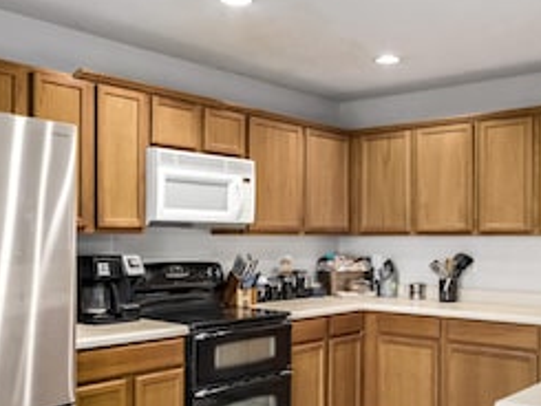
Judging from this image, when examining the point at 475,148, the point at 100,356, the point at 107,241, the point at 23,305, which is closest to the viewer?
the point at 23,305

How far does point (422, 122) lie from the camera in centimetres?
484

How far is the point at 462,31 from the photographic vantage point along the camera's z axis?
3708 mm

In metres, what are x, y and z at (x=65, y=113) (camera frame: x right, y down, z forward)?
(-1.02, -0.44, 3.31)

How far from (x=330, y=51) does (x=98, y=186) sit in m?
1.68

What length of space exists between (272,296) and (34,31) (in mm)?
2352

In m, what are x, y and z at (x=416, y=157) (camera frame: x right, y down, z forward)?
(1.07, -0.33, 4.88)

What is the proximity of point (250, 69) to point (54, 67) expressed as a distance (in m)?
1.45

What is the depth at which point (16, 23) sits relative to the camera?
3499mm

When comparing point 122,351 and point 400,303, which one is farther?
point 400,303

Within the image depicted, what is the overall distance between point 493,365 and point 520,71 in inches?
79.6

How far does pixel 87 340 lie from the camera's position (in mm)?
2896

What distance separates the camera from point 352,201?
5.24 meters

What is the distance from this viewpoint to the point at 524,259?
4616 mm

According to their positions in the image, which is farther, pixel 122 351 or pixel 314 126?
pixel 314 126

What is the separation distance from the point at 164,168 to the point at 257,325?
102cm

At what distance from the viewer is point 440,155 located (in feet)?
15.6

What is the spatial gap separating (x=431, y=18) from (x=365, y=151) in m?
1.80

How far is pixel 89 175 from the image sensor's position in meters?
3.39

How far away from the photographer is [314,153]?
492cm

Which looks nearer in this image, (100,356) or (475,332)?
(100,356)

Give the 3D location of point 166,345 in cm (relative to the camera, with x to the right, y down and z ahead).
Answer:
(-52, 72, 328)

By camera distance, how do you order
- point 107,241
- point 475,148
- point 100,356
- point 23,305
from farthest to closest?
point 475,148 → point 107,241 → point 100,356 → point 23,305
